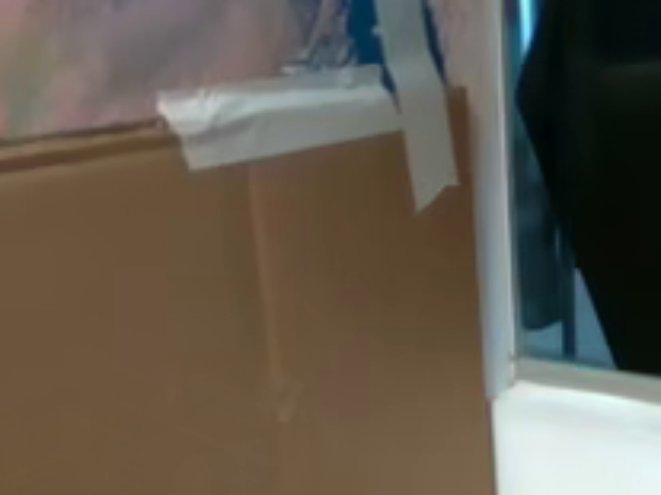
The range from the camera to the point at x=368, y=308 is 0.724 metres.
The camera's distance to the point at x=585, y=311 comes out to 0.810 metres.
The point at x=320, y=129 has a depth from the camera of 0.685 metres.
